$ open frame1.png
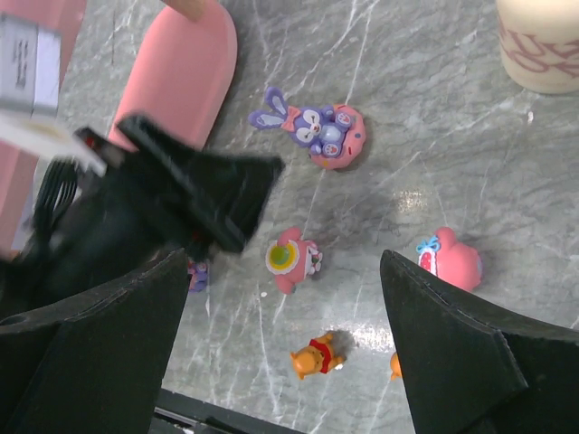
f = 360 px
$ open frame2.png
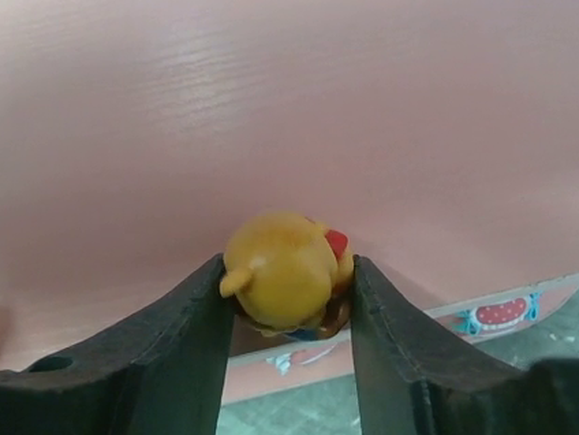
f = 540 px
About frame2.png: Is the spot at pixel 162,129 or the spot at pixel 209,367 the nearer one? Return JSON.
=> {"answer": "spot at pixel 209,367"}
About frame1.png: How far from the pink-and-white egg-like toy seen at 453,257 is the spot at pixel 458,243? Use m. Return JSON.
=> {"answer_m": 0.014}
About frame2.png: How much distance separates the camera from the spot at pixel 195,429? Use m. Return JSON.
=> {"answer_m": 0.102}
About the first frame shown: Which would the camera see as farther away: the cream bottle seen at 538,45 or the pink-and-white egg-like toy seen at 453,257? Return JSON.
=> {"answer": "pink-and-white egg-like toy"}
